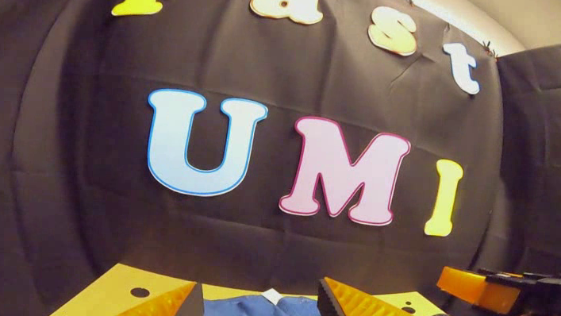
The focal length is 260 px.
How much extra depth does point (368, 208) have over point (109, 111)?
150 millimetres
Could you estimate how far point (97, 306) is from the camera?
383 millimetres
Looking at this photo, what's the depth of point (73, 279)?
556 millimetres
